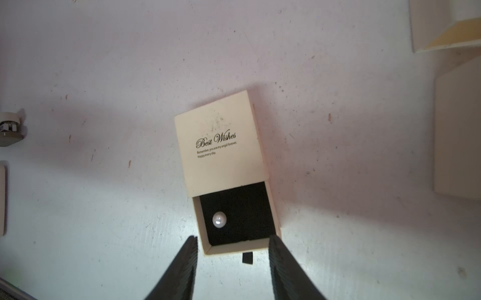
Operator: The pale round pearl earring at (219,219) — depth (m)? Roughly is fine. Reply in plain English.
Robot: The pale round pearl earring at (219,219) appears at a camera distance of 0.16 m.
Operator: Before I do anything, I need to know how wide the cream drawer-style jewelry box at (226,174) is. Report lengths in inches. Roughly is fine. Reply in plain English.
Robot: Edge to edge, the cream drawer-style jewelry box at (226,174) spans 3 in.
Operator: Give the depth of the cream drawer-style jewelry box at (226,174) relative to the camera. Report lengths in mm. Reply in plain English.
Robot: In this image, the depth of the cream drawer-style jewelry box at (226,174) is roughly 158 mm.
